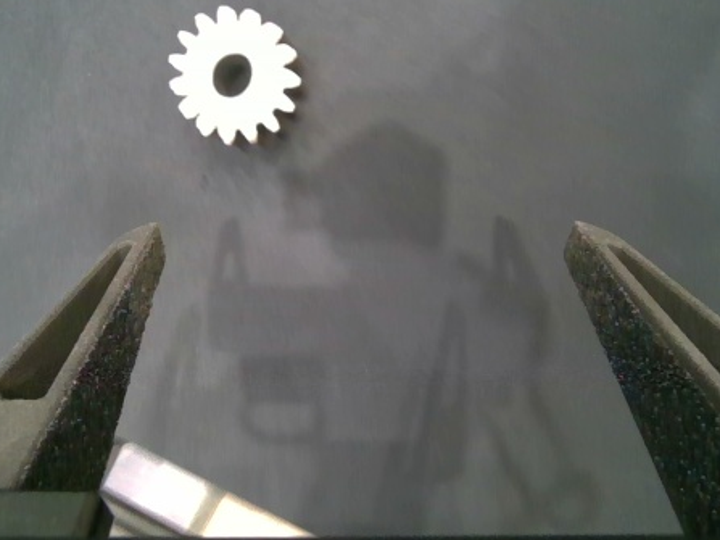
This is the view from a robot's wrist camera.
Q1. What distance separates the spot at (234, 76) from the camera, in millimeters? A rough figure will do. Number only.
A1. 173

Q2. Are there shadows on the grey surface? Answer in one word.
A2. Yes

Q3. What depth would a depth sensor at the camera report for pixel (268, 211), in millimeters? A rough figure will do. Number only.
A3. 199

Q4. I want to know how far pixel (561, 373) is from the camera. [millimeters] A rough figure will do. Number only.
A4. 210

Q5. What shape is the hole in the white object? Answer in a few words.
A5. Round

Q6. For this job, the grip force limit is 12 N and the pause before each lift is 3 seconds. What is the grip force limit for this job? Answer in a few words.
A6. 12 N

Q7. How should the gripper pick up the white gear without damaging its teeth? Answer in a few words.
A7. Grip gently from opposite sides

